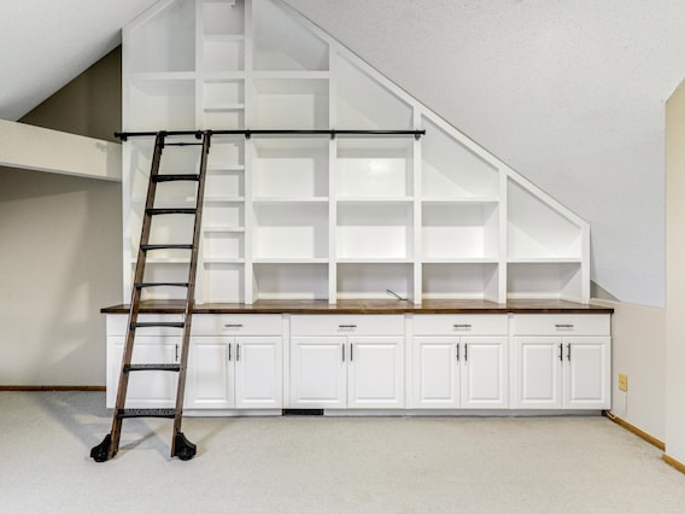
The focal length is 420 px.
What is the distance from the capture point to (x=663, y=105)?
8.13 ft

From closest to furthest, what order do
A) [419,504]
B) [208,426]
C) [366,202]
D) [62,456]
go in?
[419,504] < [62,456] < [208,426] < [366,202]

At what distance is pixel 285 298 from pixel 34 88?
270 centimetres

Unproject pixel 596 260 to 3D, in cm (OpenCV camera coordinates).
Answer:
(209, 3, 357)

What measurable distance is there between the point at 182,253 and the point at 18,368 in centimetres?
193

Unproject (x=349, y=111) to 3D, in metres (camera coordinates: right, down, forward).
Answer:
(0.06, -1.33, 3.87)

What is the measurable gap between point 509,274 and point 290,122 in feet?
8.07

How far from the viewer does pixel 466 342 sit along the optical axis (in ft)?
10.8

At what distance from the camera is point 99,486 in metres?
2.28

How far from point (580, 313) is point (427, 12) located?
2.46 metres

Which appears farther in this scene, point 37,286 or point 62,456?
point 37,286

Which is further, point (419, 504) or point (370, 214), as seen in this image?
point (370, 214)

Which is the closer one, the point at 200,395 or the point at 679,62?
the point at 679,62

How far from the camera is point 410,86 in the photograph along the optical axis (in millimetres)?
3469

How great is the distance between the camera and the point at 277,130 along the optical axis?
3510 mm

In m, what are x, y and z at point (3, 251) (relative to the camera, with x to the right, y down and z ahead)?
(-3.24, -0.05, 3.94)

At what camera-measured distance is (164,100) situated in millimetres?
3837

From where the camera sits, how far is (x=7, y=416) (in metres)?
3.23

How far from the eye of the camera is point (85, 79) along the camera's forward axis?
12.9 feet

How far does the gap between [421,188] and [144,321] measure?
2.55 meters

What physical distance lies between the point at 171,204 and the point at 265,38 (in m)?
1.70

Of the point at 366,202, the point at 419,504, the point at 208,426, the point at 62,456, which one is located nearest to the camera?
the point at 419,504

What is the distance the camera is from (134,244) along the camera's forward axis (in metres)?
3.58
